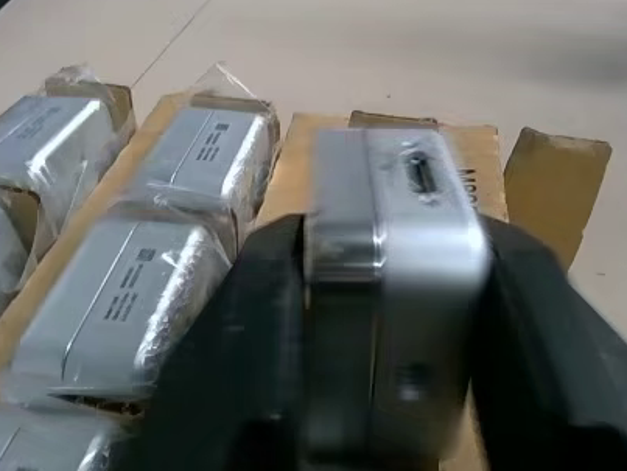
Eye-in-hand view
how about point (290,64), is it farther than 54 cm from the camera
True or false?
false
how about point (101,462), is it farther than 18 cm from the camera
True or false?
false
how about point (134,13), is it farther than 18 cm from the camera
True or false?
true
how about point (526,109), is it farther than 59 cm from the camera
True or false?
false
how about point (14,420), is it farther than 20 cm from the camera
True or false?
false
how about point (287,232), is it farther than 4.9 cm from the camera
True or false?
true
